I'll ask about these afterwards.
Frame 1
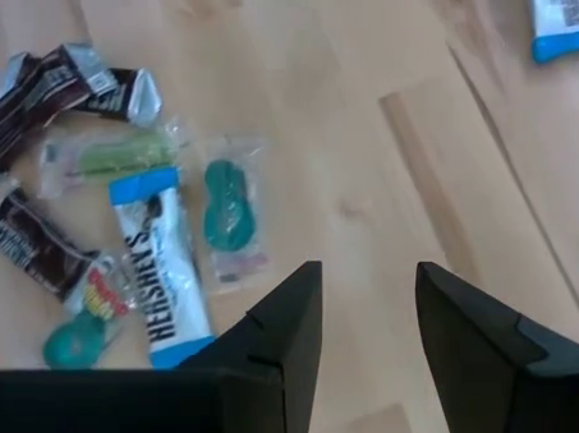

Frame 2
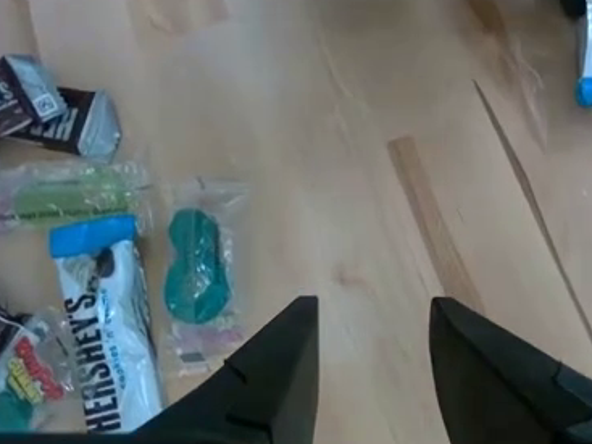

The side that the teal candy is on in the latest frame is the left.
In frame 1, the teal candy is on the left.
